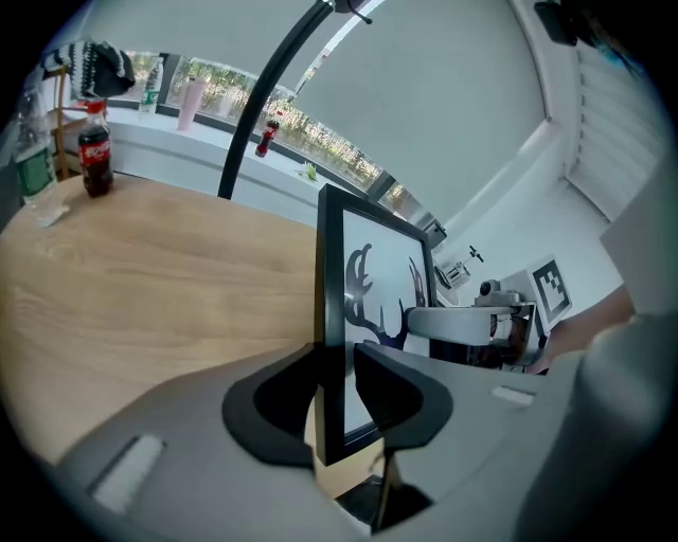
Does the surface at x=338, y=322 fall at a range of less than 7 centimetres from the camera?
no

